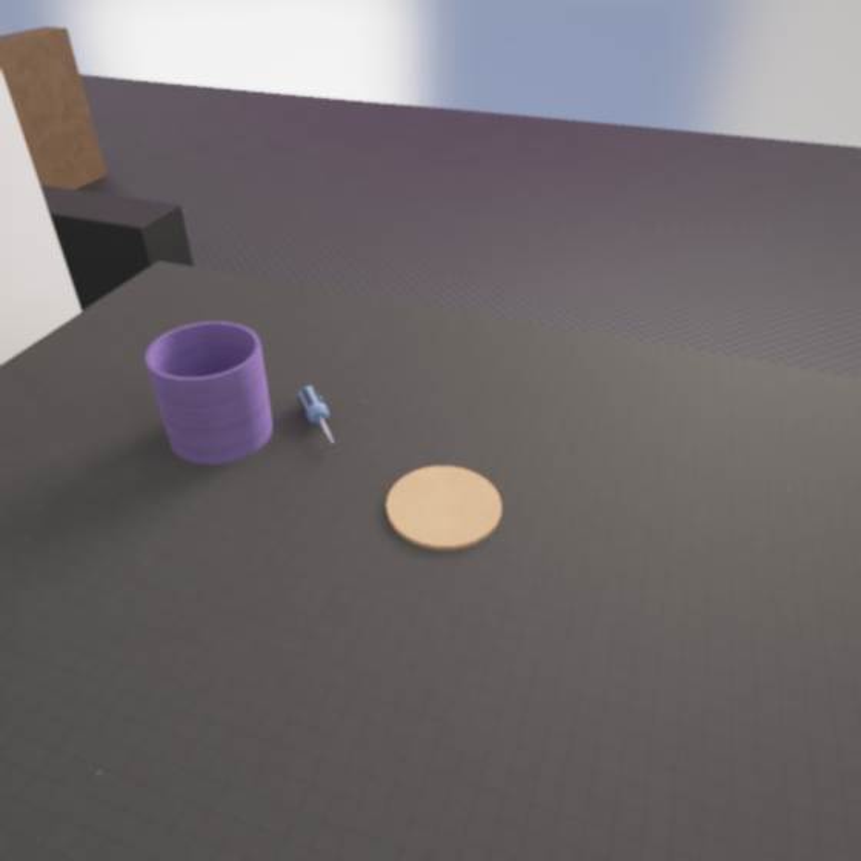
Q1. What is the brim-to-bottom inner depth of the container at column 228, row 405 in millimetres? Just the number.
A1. 81

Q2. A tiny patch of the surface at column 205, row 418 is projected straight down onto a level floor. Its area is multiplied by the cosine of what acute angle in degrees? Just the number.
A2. 89

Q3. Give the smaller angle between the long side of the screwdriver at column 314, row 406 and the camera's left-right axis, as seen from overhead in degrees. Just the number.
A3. 67

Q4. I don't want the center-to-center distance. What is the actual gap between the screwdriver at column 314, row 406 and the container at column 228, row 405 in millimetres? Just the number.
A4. 28

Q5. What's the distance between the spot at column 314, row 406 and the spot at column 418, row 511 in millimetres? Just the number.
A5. 148

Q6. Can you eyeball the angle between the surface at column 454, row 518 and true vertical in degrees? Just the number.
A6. 90

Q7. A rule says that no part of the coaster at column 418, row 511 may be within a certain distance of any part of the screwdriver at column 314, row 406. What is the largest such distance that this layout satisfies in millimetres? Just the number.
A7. 68

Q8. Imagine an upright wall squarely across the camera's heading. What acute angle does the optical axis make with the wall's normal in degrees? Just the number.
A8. 38

